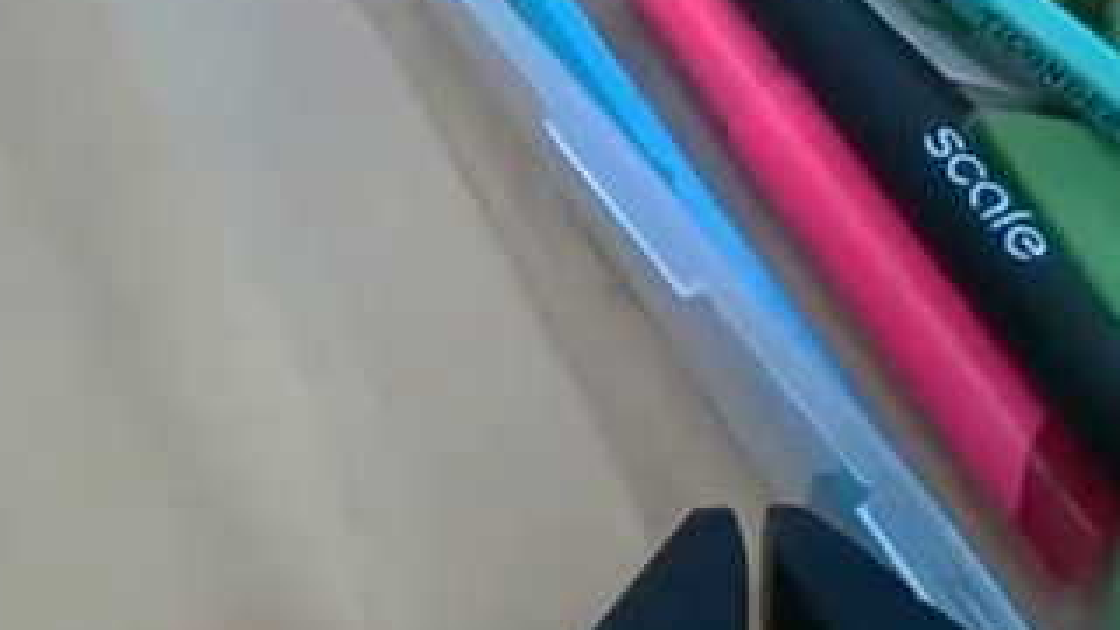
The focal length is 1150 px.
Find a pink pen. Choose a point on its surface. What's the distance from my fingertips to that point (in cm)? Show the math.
Where the fingertips would meet: pixel (739, 555), depth ≈ 10.9 cm
Pink pen: pixel (775, 92), depth ≈ 14.3 cm
Ahead = object depth - fingertip depth = 14.3 - 10.9 = 3.4 cm
Right of the fingertips ≈ 0.8 cm
Down from the fingertips ≈ -5.2 cm
Total distance = sqrt(ahead^2 + right^2 + down^2) = sqrt(3.4^2 + 0.8^2 + (-5.2)^2) = 6.3 cm
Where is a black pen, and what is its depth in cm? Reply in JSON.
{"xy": [1006, 253], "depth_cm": 12.6}
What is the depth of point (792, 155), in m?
0.14
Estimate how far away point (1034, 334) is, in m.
0.12
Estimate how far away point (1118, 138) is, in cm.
13.1
